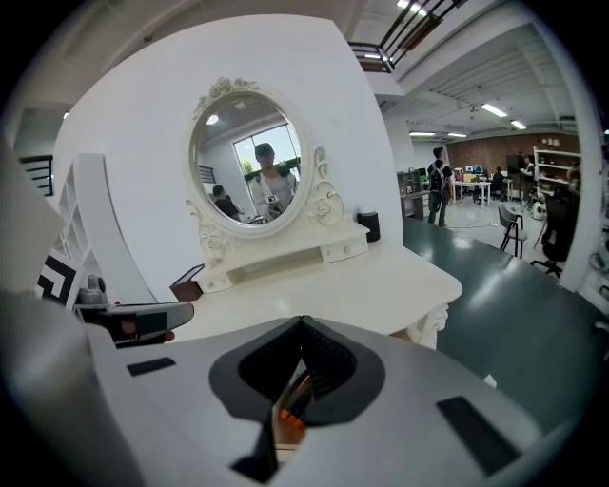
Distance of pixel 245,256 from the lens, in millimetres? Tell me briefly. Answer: In camera coordinates, pixel 245,256 has a depth of 581 millimetres.
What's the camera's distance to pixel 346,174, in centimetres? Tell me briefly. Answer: The estimated depth of pixel 346,174 from the camera is 53.9 centimetres.
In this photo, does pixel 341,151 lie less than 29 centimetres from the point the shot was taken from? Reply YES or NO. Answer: NO.
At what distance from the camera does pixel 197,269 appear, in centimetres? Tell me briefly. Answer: The depth of pixel 197,269 is 62.7 centimetres.
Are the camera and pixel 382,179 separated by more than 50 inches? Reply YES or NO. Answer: NO.
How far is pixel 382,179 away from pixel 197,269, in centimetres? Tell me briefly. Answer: Pixel 382,179 and pixel 197,269 sit about 98.0 centimetres from each other.
